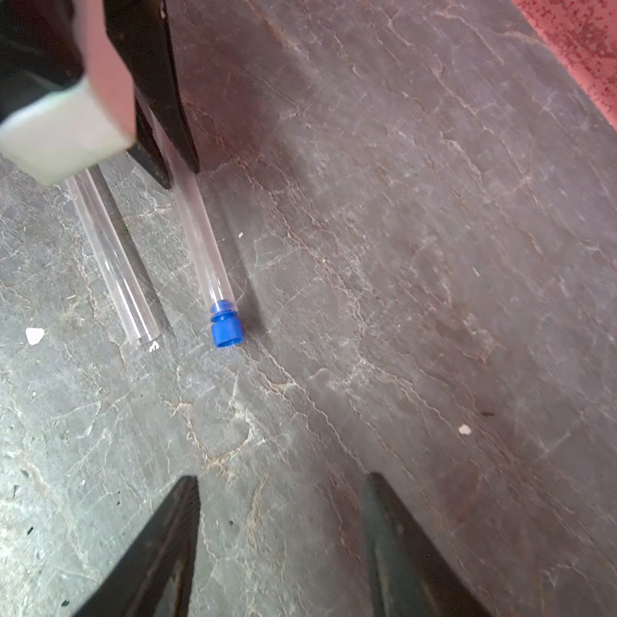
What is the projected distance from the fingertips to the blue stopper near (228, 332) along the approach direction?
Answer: approx. 8.9 centimeters
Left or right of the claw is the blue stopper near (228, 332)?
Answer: left
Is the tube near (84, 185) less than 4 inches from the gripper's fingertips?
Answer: no
